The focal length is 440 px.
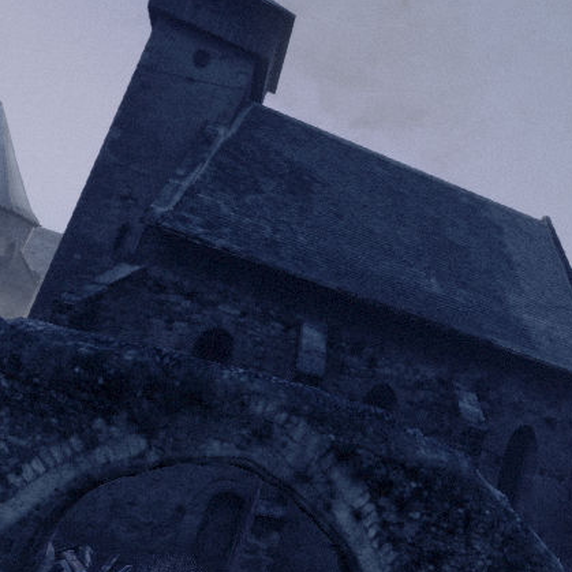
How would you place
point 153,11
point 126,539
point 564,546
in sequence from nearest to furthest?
point 126,539 < point 564,546 < point 153,11

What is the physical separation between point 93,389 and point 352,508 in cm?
394

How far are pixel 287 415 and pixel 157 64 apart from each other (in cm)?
1182

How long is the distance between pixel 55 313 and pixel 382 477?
23.6 ft

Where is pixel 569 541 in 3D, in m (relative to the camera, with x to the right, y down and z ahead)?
(7.55, 6.78, 10.82)

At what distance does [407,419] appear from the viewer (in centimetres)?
1089

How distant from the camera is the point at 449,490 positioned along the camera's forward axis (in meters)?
6.22

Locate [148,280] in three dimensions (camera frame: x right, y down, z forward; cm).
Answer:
(-311, -12, 1037)

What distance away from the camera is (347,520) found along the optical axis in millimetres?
6075

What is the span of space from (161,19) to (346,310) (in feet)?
34.5

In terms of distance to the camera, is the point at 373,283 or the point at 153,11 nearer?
the point at 373,283

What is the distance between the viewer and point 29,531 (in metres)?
5.88

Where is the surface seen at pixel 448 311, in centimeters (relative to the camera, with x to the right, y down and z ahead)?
(443, 71, 1146)

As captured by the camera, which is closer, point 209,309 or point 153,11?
point 209,309

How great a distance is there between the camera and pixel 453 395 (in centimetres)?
1075

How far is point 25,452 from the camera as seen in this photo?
6.01 meters

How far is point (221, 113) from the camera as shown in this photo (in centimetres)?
1367

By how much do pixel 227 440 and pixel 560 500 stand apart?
10.5 meters

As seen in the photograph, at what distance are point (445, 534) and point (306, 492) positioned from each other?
216cm

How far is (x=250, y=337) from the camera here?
1057 centimetres

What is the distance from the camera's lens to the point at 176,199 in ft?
35.5

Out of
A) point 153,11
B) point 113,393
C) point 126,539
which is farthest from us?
point 153,11

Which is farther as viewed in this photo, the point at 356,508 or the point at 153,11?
the point at 153,11
